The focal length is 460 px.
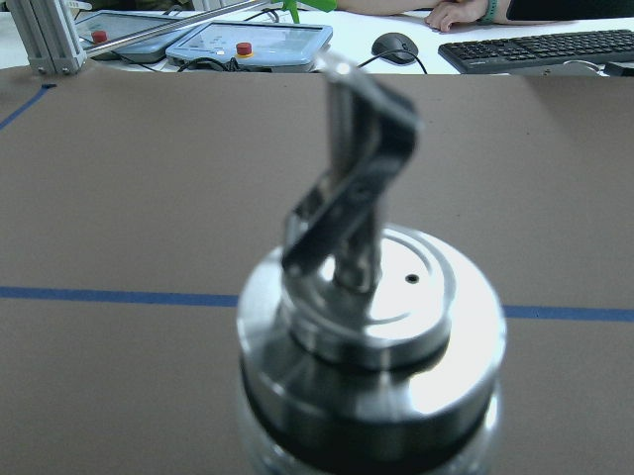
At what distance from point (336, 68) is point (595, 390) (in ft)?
0.86

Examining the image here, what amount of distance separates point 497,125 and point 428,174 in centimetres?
13.2

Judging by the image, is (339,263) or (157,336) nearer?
(339,263)

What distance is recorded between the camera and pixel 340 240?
85mm

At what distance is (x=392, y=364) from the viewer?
0.09 m

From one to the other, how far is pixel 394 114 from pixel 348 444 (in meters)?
0.06

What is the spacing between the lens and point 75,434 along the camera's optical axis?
23.9 centimetres

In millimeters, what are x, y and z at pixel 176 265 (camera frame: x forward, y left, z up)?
(335, 103, -22)

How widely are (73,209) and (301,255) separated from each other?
0.37 meters

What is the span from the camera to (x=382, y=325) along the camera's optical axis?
0.296ft

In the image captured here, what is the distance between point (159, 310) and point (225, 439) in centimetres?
10.4

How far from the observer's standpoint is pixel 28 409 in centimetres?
25.0

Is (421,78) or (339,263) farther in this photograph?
(421,78)

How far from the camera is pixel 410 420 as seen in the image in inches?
3.39

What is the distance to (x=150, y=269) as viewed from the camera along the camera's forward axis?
0.33 metres

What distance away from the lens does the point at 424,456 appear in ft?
0.30

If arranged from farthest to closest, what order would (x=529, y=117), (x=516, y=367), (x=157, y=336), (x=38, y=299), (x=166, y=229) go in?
(x=529, y=117)
(x=166, y=229)
(x=38, y=299)
(x=157, y=336)
(x=516, y=367)

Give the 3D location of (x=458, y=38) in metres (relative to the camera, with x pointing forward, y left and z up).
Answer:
(1.011, -0.309, 0.438)

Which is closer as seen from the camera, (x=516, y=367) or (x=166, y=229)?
(x=516, y=367)

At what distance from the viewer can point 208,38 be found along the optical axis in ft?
3.12

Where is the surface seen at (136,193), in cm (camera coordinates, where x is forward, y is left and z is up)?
(40.6, 16.1, 3.8)

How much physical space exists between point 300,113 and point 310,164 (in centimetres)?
11.0

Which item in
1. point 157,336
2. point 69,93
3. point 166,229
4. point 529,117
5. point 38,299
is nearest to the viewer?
point 157,336
